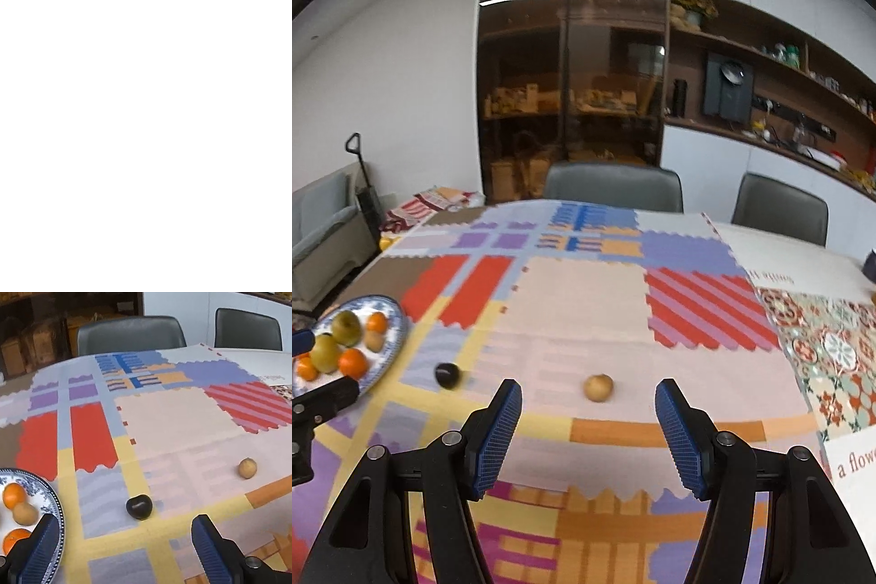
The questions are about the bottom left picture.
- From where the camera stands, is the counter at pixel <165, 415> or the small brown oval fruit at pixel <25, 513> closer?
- Closer: the small brown oval fruit
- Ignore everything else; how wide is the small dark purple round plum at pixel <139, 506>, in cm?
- Somewhere near 2.7 centimetres.
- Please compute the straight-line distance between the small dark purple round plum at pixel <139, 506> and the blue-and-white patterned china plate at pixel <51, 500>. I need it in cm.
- 10.4 centimetres
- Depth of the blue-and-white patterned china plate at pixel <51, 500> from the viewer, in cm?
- Maybe 25.3 centimetres.
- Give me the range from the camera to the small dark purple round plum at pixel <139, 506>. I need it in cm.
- About 23.2 centimetres.
